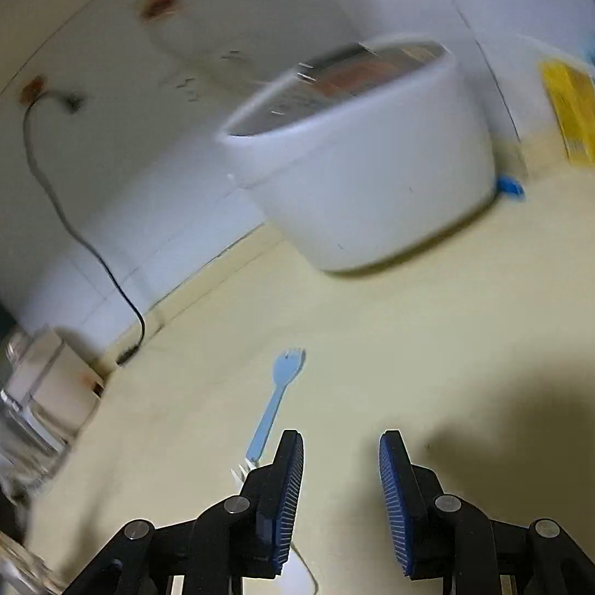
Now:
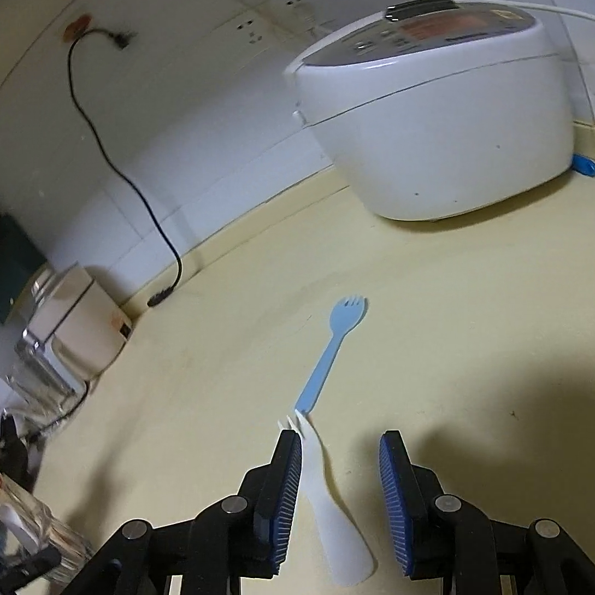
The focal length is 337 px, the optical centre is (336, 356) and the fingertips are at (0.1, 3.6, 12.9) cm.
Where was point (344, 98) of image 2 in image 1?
[264, 165]
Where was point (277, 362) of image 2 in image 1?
[230, 414]
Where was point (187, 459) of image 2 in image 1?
[161, 507]
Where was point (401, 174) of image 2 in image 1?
[324, 229]
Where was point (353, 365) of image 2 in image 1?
[296, 412]
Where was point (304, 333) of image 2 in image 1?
[254, 384]
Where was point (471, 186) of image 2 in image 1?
[391, 231]
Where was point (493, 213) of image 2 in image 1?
[421, 251]
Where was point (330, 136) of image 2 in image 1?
[260, 197]
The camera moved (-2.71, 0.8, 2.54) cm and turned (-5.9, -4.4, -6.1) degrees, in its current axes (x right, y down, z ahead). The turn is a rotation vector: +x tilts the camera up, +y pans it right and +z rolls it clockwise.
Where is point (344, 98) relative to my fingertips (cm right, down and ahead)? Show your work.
Same point in image 1: (264, 165)
Lens distortion: too large to triangulate
Estimated depth ≈ 19.0 cm
Right of the camera ≈ 0.6 cm
Down from the camera ≈ -18.6 cm
Offset = (right, down, depth) - fingertips = (0.6, -18.6, 19.0) - (0.1, 3.6, 12.9) = (0.5, -22.2, 6.1) cm
If I closed now, would that point be between the fingertips? no
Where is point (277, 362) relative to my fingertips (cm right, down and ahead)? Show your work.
Same point in image 1: (230, 414)
Lens distortion: too large to triangulate
Estimated depth ≈ 26.6 cm
Right of the camera = (x - centre x) × depth / focal length = (277 - 336) × 26.6 / 337 = -4.7 cm
Down from the camera = (y - centre y) × depth / focal length = (362 - 356) × 26.6 / 337 = 0.5 cm
Offset = (right, down, depth) - fingertips = (-4.7, 0.5, 26.6) - (0.1, 3.6, 12.9) = (-4.8, -3.1, 13.7) cm
If I closed now, would that point be between the fingertips? no
